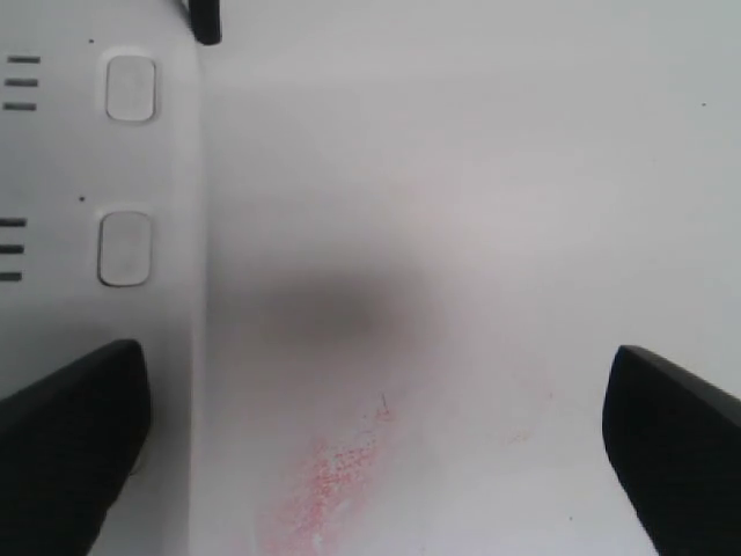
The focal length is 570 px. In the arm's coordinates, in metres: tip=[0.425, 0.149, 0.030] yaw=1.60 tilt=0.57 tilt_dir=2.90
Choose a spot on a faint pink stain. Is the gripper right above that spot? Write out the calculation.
Faint pink stain: at (336, 475)
Spot straight below the gripper: (344, 400)
Error right in the image ~ -0.003 m
Error up in the image ~ -0.020 m
Image right, in the arm's axes = (cos(yaw), sin(yaw)) = (cos(1.60), sin(1.60)) = (-0.029, 1.000)
Image up, in the arm's axes = (-sin(yaw), cos(yaw)) = (-1.000, -0.029)
Move = error right * image right + error up * image up = -0.003 * (-0.029, 1.000) + (-0.020) * (-1.000, -0.029) = (0.020, -0.002) m
Goal = tip + move = (0.425, 0.149) + (0.020, -0.002) = (0.445, 0.147) m
Length of the move = sqrt(0.020**2 + (-0.002)**2) = 0.02010 m
Lined up (within 0.02 m)? 0.02010 >= 0.02, so no
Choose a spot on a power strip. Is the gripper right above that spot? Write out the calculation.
Power strip: at (70, 161)
Spot straight below the gripper: (344, 400)
Error right in the image ~ -0.072 m
Error up in the image ~ 0.058 m
Image right, in the arm's axes = (cos(yaw), sin(yaw)) = (cos(1.60), sin(1.60)) = (-0.029, 1.000)
Image up, in the arm's axes = (-sin(yaw), cos(yaw)) = (-1.000, -0.029)
Move = error right * image right + error up * image up = -0.072 * (-0.029, 1.000) + 0.058 * (-1.000, -0.029) = (-0.056, -0.074) m
Goal = tip + move = (0.425, 0.149) + (-0.056, -0.074) = (0.369, 0.075) m
Length of the move = sqrt((-0.056)**2 + (-0.074)**2) = 0.093 m
Lined up (within 0.02 m)? 0.093 >= 0.02, so no
